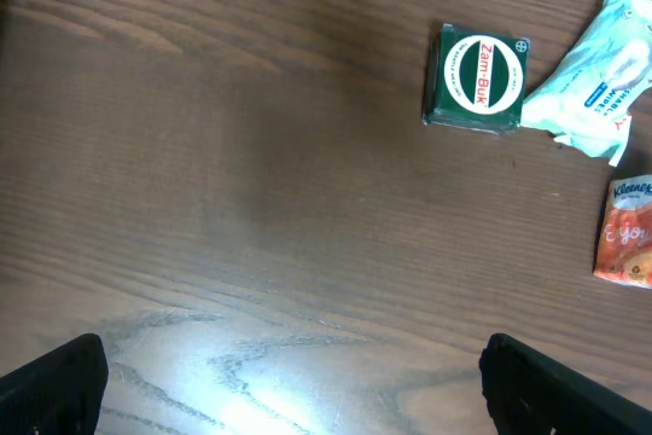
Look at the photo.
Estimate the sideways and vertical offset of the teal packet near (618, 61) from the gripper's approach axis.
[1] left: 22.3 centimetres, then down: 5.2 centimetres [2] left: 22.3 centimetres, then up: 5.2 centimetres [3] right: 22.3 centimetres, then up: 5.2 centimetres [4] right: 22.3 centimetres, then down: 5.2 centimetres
[3] right: 22.3 centimetres, then up: 5.2 centimetres
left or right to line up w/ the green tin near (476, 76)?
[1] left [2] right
[2] right
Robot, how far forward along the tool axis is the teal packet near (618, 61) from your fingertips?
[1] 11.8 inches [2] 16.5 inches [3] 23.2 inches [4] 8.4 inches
[4] 8.4 inches
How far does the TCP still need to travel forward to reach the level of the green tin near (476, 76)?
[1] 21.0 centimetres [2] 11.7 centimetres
[1] 21.0 centimetres
